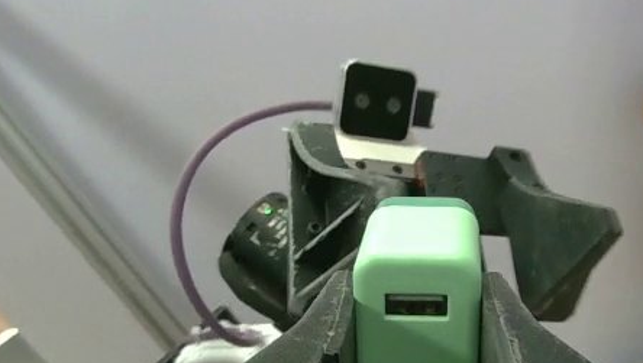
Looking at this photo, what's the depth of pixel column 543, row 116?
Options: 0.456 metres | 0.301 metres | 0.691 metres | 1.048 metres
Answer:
0.691 metres
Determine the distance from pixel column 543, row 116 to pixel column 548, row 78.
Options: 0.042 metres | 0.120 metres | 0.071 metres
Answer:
0.042 metres
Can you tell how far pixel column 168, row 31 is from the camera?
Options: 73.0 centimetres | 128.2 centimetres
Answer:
73.0 centimetres
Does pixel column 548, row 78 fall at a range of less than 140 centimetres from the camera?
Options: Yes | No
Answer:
Yes
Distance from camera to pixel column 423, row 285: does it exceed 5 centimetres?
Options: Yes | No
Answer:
Yes
